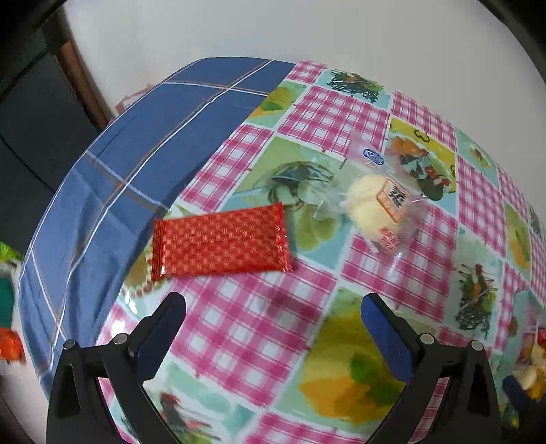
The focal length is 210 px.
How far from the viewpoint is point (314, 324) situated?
148 mm

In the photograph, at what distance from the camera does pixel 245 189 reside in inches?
7.75

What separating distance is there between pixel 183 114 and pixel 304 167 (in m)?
0.208

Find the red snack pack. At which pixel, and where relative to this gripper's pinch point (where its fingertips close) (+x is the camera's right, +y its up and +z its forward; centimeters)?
[222, 240], offset (-4.0, 3.0, 3.5)

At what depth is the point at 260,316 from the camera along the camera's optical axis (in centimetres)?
15.2

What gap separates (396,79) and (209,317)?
1.389ft

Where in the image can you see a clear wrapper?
(379, 204)

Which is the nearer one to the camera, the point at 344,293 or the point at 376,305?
the point at 376,305

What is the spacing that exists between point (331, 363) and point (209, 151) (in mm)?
243

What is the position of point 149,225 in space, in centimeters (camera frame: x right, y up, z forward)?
(-12.3, 1.0, 18.5)

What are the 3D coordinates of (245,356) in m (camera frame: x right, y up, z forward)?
(-0.020, -0.092, 0.140)

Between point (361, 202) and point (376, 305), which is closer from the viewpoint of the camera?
point (376, 305)

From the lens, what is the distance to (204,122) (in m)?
0.245

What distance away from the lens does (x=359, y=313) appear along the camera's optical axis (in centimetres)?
15.0

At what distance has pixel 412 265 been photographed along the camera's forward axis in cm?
16.2

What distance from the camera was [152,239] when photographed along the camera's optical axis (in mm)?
180

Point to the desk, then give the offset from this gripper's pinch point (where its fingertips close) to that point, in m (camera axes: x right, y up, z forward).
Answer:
(259,328), offset (-0.010, -0.036, 0.018)

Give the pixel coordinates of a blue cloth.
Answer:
[113,164]

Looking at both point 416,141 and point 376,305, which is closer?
point 376,305

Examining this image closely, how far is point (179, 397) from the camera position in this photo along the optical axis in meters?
0.123

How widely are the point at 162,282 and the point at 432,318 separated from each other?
0.819 feet
